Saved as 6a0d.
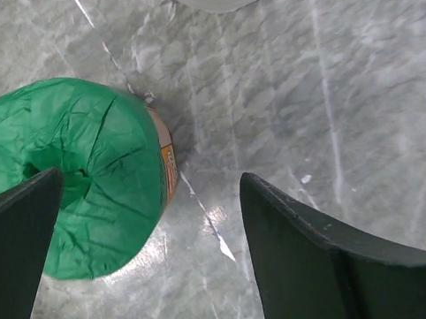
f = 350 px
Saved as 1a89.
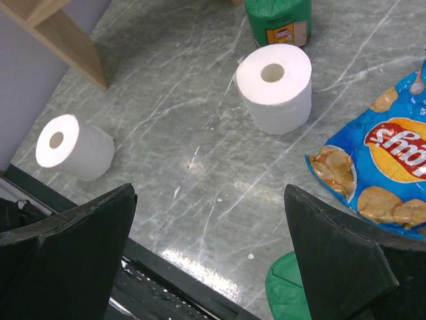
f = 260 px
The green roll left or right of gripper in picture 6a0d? Left
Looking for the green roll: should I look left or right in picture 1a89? Right
